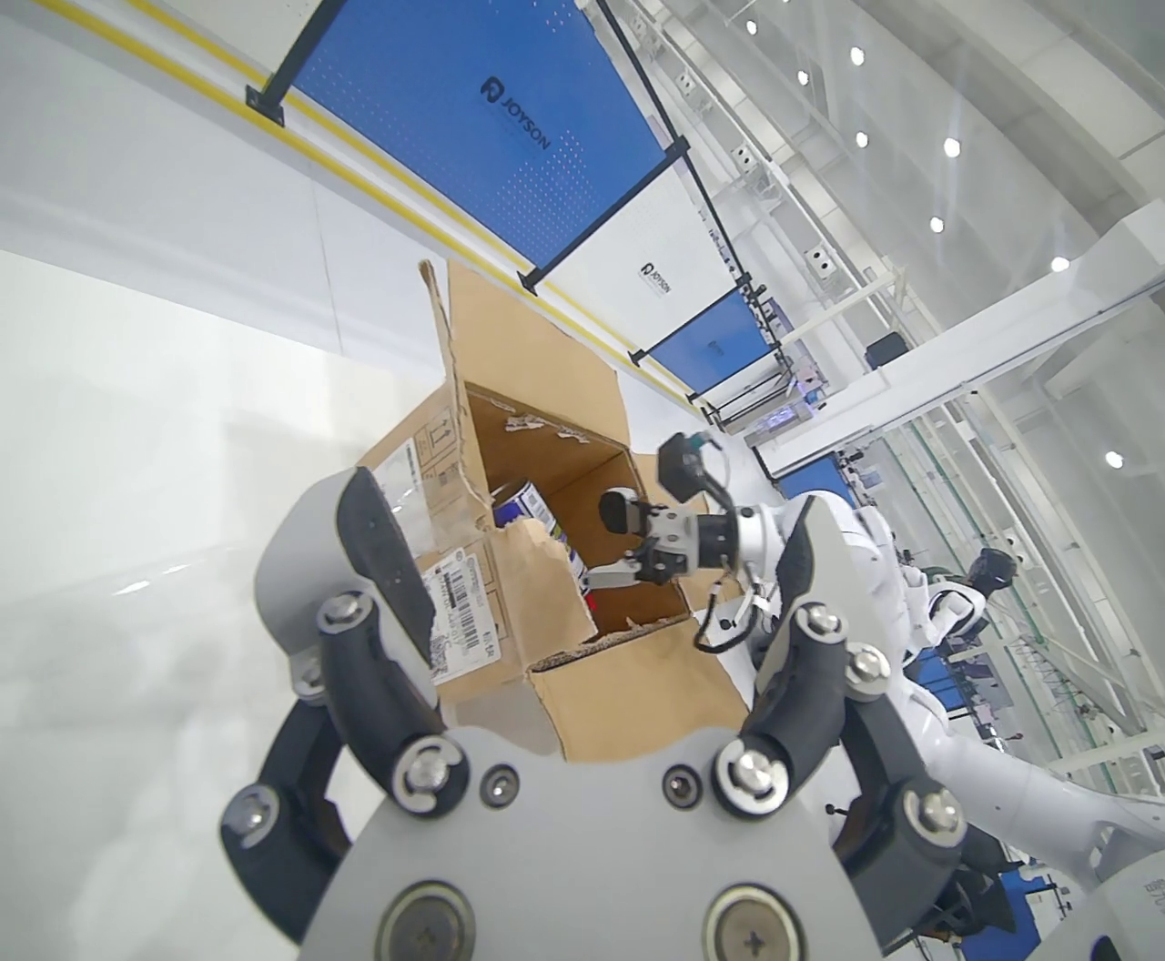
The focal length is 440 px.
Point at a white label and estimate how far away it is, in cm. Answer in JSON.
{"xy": [462, 642], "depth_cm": 30.1}
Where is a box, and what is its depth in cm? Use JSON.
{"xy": [528, 401], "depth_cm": 42.5}
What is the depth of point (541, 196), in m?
2.212
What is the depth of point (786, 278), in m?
6.725
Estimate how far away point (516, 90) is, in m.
1.730
